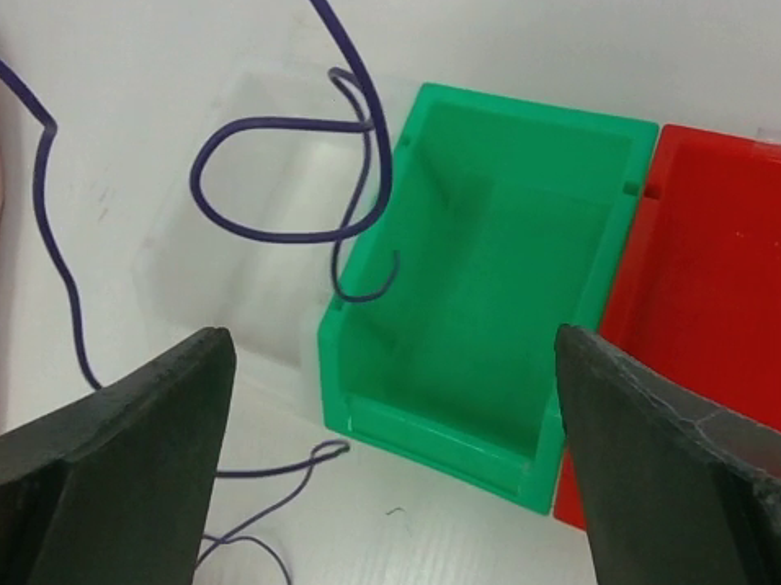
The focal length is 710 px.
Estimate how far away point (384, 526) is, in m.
0.369
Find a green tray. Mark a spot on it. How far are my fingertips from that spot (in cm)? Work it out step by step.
Where the fingertips would meet: pixel (389, 338), depth: about 15.0 cm
Green tray: pixel (504, 224), depth: about 40.2 cm
Ahead = object depth - fingertip depth = 40.2 - 15.0 = 25.2 cm
Right of the fingertips: about 6.3 cm
Down from the fingertips: about -3.6 cm
Distance = sqrt(ahead^2 + right^2 + down^2) = sqrt(25.2^2 + 6.3^2 + (-3.6)^2) = 26.2 cm
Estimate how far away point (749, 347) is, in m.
0.345
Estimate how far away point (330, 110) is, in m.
0.473
